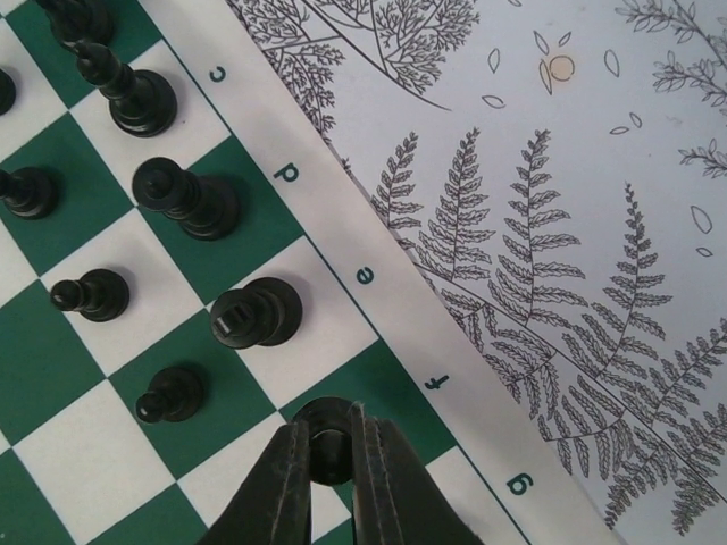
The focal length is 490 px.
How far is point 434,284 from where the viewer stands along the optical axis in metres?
0.143

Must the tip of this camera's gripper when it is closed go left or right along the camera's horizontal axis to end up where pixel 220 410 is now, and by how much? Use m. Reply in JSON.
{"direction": "left", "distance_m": 0.037}

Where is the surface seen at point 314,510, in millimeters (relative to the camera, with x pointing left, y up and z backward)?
(6, -30, -61)

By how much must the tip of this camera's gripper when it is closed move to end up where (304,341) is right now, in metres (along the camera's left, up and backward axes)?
(0.012, 0.015, -0.046)

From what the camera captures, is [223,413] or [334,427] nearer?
[334,427]

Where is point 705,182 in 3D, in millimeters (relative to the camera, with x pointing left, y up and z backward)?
(-97, 26, -145)

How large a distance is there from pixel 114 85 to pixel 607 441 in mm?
164

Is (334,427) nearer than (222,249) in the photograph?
Yes

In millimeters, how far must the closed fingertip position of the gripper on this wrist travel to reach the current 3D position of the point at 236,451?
58

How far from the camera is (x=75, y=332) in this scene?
5.54 inches

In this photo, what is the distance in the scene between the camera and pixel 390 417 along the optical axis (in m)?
0.140

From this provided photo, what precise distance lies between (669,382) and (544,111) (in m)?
0.085

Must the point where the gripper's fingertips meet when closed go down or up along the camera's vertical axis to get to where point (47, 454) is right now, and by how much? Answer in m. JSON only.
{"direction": "down", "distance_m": 0.020}

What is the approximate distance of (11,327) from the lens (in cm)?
14.1

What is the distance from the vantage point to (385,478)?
0.068 meters

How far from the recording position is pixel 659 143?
14.5 cm

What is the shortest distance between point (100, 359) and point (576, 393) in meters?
0.140

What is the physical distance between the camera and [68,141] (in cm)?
14.3

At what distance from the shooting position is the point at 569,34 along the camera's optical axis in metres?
0.146

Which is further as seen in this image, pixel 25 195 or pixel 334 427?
pixel 25 195

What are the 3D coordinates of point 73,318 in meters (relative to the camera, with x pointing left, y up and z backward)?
(0.088, -0.014, -0.141)

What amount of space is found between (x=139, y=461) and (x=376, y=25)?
0.485 feet

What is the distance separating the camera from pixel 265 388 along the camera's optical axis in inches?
5.53

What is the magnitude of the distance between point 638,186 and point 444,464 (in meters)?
0.097

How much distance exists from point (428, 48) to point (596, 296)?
0.286 feet
